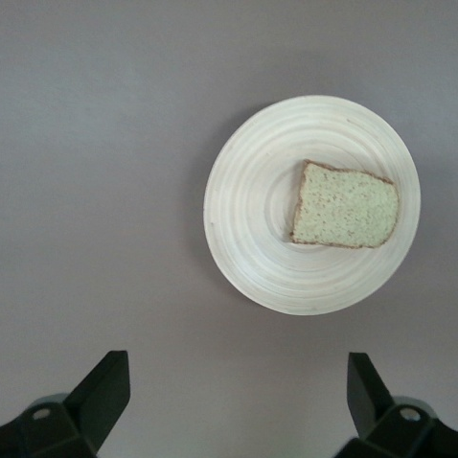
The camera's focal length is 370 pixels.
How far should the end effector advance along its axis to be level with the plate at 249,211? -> Roughly 36.2cm.
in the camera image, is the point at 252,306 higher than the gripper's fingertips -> Yes.
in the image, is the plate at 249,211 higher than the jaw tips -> Yes.
